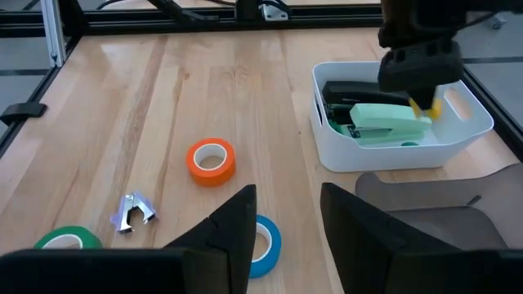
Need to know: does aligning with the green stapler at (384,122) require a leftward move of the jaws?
no

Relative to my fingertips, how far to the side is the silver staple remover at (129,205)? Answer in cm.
16.5 cm left

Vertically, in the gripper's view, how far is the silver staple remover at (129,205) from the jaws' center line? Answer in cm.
11.2 cm down

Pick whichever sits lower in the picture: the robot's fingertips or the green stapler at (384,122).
the robot's fingertips

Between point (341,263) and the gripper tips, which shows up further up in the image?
the gripper tips

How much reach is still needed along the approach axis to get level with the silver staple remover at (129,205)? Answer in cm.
16.5 cm

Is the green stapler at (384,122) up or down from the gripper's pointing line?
down

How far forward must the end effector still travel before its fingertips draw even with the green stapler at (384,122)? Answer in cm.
24.1 cm

